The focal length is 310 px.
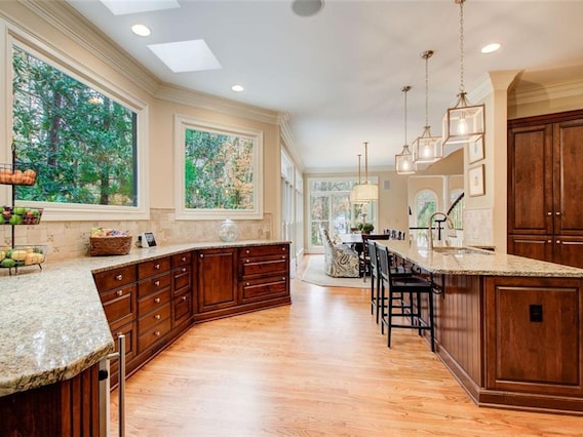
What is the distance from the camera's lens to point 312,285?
5.60m

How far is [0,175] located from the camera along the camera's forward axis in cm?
177

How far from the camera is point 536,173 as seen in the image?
3.92m

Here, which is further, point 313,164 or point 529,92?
point 313,164

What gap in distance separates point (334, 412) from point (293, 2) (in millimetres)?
2979

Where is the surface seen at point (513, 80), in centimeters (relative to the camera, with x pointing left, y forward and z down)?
(-261, 375, -163)

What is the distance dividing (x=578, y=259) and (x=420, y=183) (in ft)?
23.8

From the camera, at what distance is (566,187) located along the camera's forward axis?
3806 mm

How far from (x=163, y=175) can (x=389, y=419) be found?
3.48 m

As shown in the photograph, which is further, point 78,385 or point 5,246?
point 5,246

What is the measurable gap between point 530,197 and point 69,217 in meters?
5.04

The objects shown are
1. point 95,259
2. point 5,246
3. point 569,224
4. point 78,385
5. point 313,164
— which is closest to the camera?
point 78,385

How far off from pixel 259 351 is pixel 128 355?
1.11 m

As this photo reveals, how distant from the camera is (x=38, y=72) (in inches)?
92.2

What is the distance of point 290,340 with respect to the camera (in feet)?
10.3

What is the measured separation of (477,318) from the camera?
7.01 feet

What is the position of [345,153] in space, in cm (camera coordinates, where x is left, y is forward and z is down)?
(-141, 825, -173)

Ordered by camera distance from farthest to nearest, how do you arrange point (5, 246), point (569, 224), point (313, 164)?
point (313, 164), point (569, 224), point (5, 246)

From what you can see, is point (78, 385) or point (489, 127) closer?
point (78, 385)

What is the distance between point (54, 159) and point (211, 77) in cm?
197

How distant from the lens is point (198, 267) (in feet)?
11.7

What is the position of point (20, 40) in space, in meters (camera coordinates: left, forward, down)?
(1.98, 2.15, -1.30)

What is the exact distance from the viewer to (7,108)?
203 centimetres
